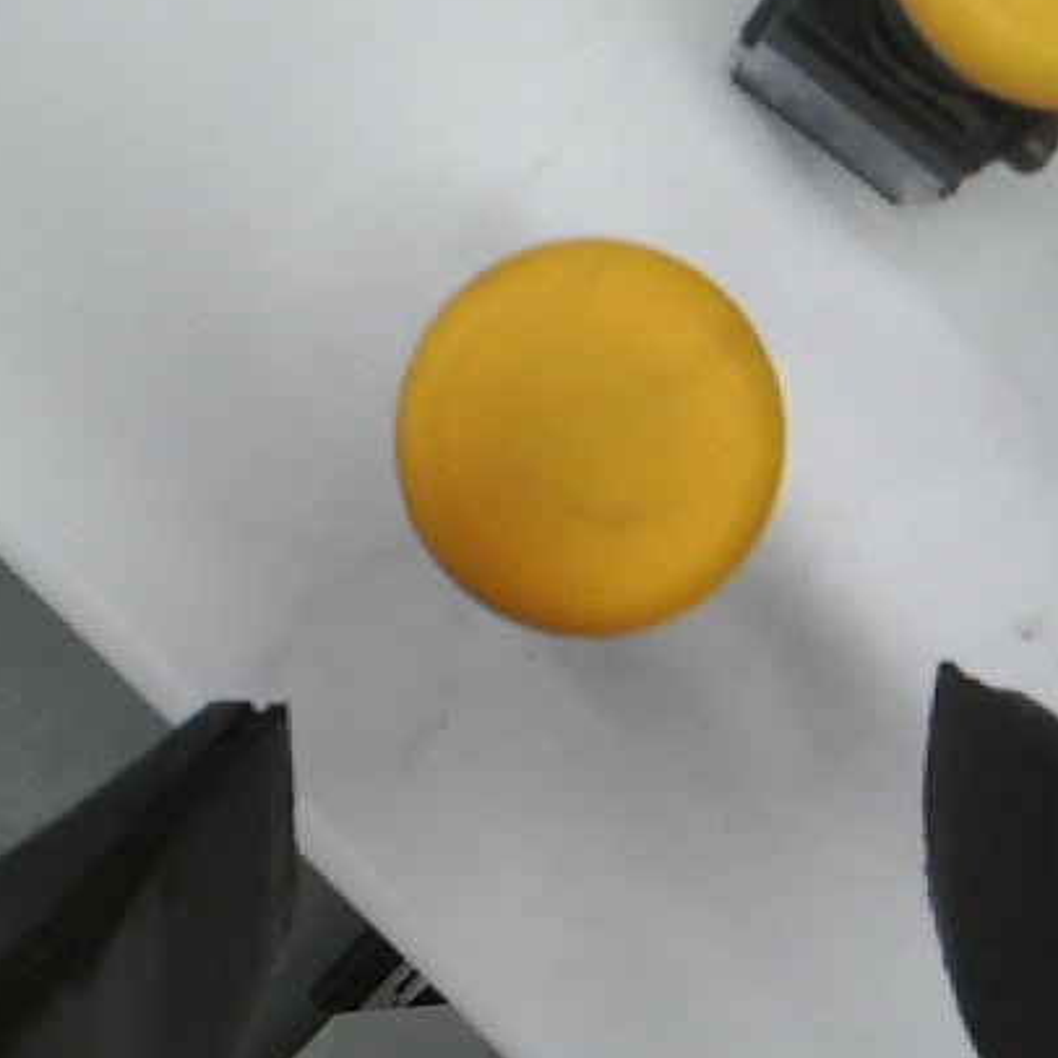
the yellow button at (590, 413) width (real) (centimeters) = 3.8
viewer distance to the yellow button at (590, 413) (centimeters) = 12.2
